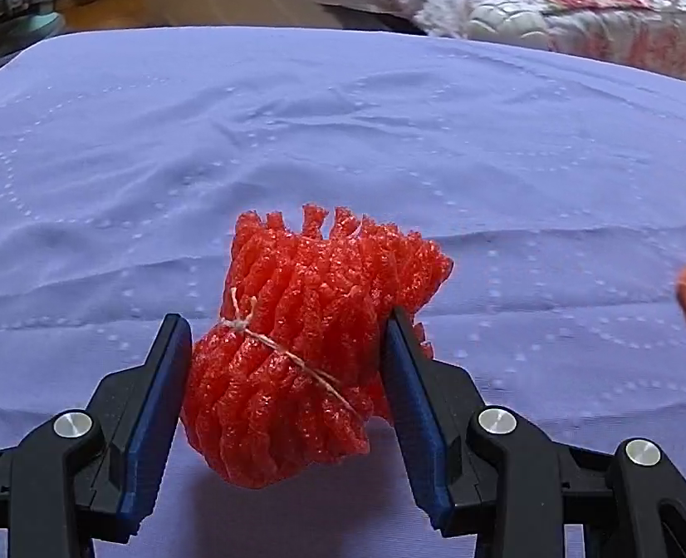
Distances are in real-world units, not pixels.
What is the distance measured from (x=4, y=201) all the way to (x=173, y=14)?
172.2 cm

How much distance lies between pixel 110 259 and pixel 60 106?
166 mm

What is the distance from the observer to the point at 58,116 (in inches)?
11.36

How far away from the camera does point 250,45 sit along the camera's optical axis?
1.194ft

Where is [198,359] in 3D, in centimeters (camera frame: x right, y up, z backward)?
(-3.2, -1.9, -11.2)

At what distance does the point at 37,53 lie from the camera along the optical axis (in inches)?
14.38

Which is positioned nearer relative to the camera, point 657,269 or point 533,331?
point 533,331

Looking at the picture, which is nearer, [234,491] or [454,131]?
[234,491]

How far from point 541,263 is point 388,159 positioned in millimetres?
100

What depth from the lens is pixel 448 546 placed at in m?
0.144

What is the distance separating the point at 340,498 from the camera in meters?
0.153

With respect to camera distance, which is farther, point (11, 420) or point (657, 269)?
point (657, 269)

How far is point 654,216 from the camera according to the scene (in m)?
0.252

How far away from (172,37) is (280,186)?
0.229 metres

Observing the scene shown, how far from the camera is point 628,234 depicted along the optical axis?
24.1 cm

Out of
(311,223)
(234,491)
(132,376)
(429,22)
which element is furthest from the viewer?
(429,22)

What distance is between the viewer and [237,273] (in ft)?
0.384

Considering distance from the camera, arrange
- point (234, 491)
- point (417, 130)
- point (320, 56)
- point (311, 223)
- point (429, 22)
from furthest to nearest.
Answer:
point (429, 22) > point (320, 56) > point (417, 130) > point (234, 491) > point (311, 223)

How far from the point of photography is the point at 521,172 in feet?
0.884

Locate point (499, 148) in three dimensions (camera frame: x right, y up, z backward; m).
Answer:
(0.093, 0.073, -0.283)

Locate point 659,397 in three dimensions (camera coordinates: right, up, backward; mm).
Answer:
(130, -53, -178)

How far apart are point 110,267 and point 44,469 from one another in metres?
0.160

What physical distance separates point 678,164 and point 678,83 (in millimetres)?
164
